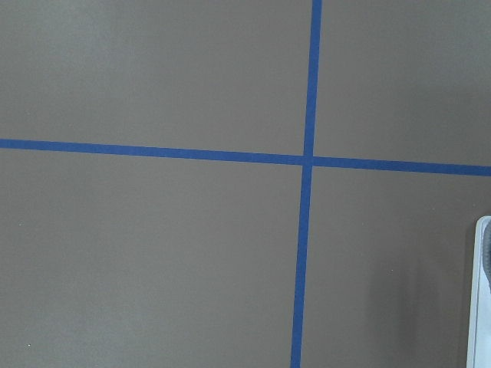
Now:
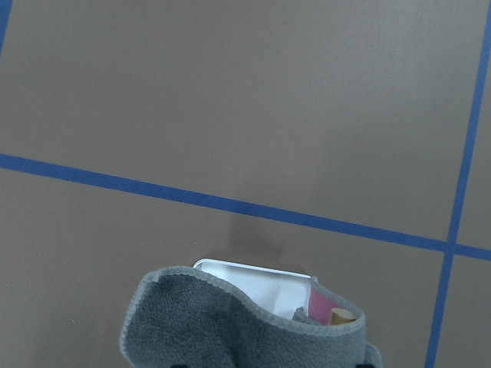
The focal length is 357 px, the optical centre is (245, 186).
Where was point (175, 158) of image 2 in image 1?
[448, 142]
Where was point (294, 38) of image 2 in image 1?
out of view
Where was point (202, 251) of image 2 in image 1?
[480, 211]
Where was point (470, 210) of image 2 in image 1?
out of view
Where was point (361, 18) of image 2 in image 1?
out of view
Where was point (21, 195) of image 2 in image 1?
[344, 185]
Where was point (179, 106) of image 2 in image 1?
[445, 102]
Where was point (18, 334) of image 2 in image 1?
[355, 283]
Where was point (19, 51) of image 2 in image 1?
[328, 86]
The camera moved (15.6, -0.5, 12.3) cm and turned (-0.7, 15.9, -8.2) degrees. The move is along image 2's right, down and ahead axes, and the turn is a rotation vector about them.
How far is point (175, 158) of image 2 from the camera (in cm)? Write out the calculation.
In image 1: (448, 142)
Lens distortion: small
Corrected for the turn = (448, 142) rotated by (0.7, -15.9, 8.2) degrees = (336, 162)
Parallax in x = 336 - 175 = 161 px
Pixels from centre = 336 - 245 = 91 px
Depth = (focal length · move right - pixels from centre · move ahead) / parallax = (357 · 15.6 - 91 · 12.3) / 161 = (5569.2 - 1119.3) / 161 = 4449.9 / 161 = 27.6 cm
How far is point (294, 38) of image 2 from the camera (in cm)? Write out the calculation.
In image 1: out of view, so can't triangulate
Depth by eye ≈ 29.5 cm
